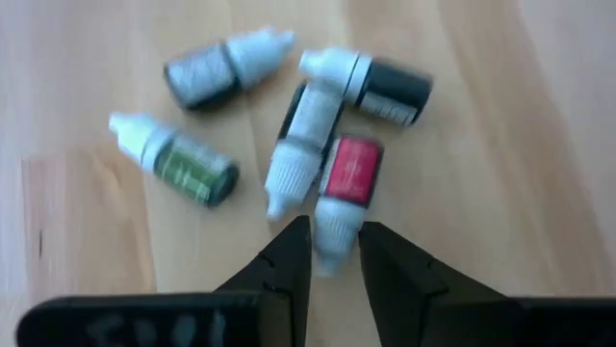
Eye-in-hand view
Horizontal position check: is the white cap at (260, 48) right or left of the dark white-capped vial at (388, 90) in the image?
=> left
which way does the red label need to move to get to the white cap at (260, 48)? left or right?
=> left
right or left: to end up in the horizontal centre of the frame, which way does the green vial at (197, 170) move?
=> right
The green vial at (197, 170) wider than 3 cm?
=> no
